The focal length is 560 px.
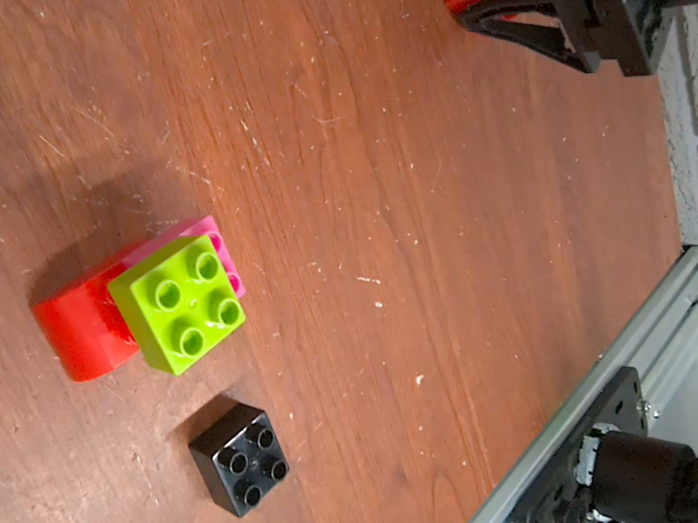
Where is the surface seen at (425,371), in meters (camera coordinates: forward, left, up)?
(0.353, -0.043, -0.063)

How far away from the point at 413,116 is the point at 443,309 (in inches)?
4.40

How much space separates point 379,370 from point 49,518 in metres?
0.184

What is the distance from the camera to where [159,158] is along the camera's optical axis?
22.7 cm

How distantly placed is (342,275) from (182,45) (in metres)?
0.134

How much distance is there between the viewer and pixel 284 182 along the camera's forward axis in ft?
0.904

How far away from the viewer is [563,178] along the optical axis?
1.559 feet

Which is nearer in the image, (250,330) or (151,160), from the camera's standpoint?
(151,160)

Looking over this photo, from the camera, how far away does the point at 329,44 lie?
296 mm

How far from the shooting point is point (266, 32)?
268 millimetres

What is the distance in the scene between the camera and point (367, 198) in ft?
1.037

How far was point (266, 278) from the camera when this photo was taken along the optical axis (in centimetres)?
26.7

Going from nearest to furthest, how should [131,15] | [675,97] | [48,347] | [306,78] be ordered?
[48,347], [131,15], [306,78], [675,97]

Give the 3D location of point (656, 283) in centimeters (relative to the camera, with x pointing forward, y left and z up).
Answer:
(61.5, -29.2, -2.1)

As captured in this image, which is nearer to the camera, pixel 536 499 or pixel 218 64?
pixel 218 64

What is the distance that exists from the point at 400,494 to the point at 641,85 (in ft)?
1.455

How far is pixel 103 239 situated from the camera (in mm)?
209

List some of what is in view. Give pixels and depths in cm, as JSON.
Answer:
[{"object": "lime brick", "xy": [179, 302], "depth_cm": 16.6}, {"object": "black brick", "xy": [238, 458], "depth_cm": 23.2}]
